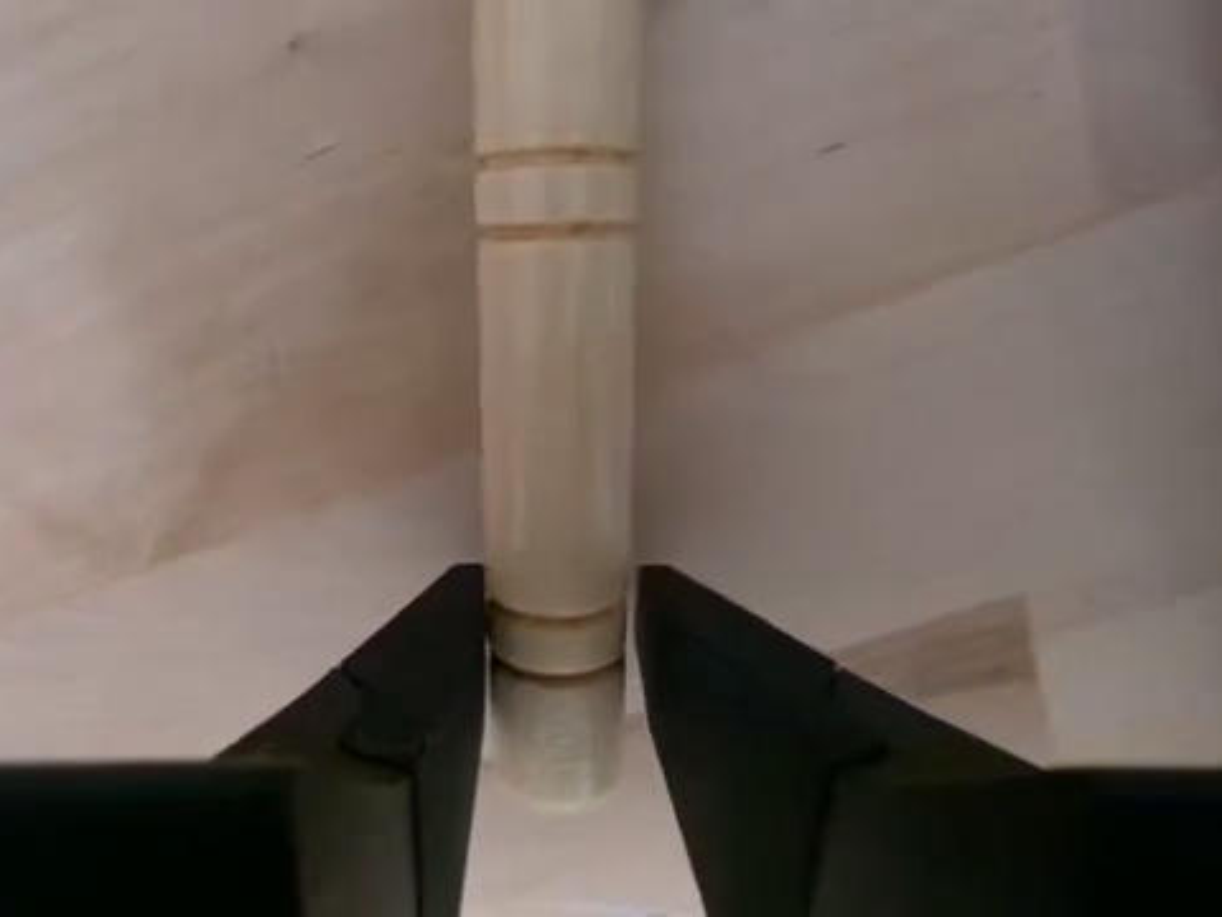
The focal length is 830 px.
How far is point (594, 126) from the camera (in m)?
0.08
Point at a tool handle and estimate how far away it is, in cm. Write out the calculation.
Location: (558, 383)
Opposite edges: (479, 401), (632, 401)
Apparent span = 632 − 479 = 153 px
True span ≈ 1.7 cm
Distance = focal length × true span ÷ apparent span = 830 × 1.7 ÷ 153 = 9.2 cm
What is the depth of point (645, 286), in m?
0.10
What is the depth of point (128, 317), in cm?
10.8
